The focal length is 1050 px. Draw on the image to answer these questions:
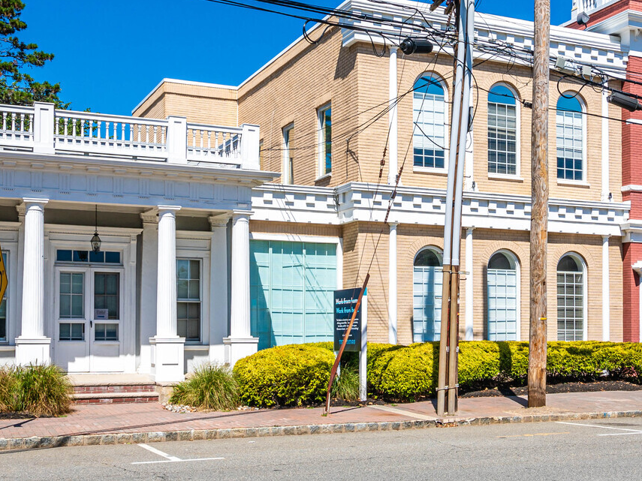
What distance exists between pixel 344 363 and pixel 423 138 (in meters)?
7.16

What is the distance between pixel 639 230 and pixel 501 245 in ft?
13.4

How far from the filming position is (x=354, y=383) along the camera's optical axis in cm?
2006

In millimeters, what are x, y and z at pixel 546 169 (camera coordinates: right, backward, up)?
(4140, -18913, 1299)

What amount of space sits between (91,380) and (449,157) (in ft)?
28.7

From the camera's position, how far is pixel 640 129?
90.0ft

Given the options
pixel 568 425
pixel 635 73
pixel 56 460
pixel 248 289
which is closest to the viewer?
pixel 56 460

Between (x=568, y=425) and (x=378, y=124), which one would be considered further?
(x=378, y=124)

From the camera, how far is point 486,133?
26.1m

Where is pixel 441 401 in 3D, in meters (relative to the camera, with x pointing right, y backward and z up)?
(2.11, -18.32, -2.78)

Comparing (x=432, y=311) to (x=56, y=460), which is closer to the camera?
(x=56, y=460)

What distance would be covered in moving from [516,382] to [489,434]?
250 inches

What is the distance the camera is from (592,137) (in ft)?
89.4

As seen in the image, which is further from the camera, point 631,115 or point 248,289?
point 631,115

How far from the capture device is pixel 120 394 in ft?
68.9

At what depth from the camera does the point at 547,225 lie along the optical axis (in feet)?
67.6

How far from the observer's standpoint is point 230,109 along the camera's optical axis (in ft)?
112

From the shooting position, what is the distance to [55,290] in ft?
78.0

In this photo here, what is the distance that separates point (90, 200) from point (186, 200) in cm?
192

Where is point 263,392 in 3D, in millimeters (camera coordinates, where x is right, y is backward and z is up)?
(-975, -19362, -2691)

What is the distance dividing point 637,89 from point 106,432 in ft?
58.2

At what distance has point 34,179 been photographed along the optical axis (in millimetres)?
21316

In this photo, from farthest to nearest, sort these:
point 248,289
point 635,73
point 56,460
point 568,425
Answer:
point 635,73, point 248,289, point 568,425, point 56,460
